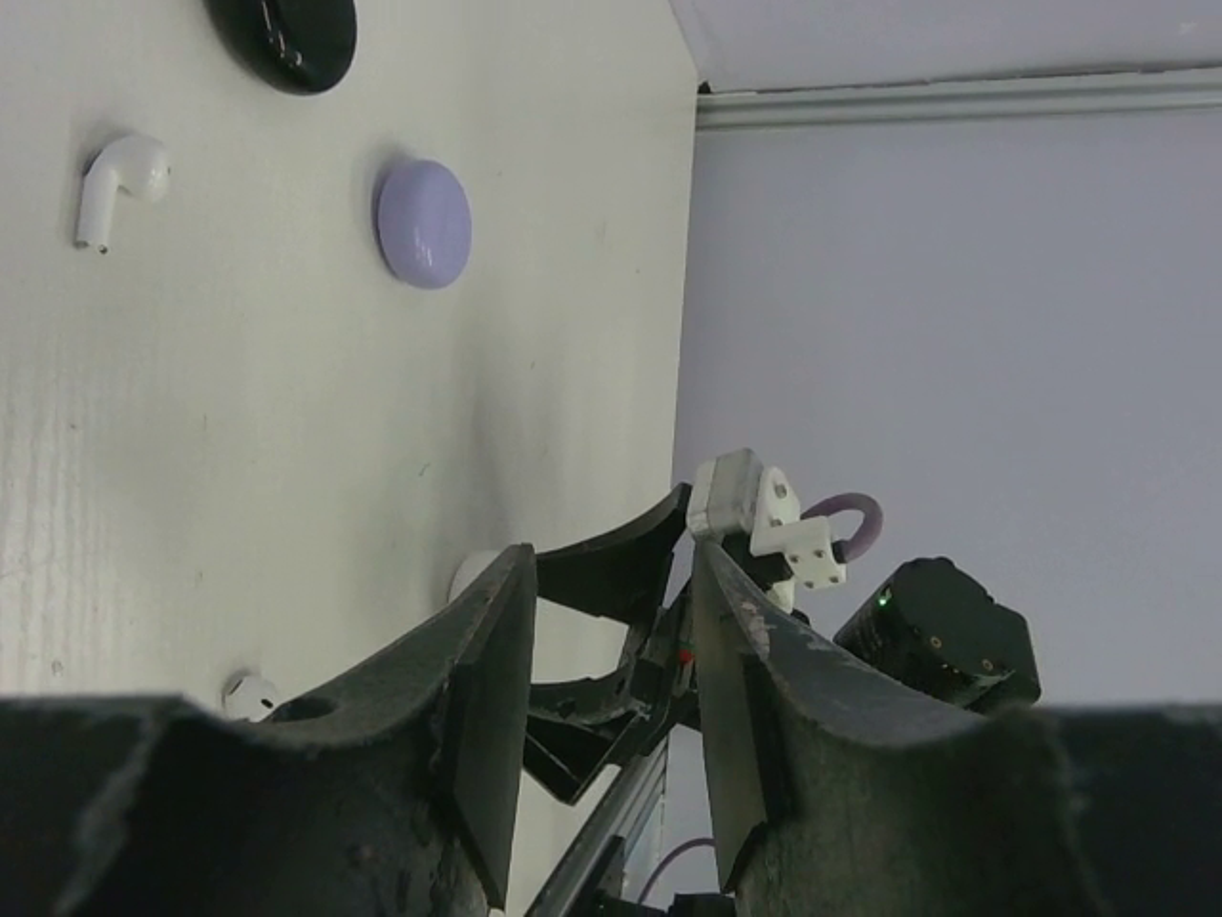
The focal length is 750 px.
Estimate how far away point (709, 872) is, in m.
0.896
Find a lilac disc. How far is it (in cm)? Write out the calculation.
Location: (422, 201)
Endpoints: (423, 161), (423, 287)
Size in the image = 287 − 161 = 126 px
Physical size ≈ 4.7 cm
Depth = focal length × physical size ÷ size in the image = 750 × 4.7 ÷ 126 = 28.0 cm
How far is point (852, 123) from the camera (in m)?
0.804
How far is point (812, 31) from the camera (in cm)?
68.5
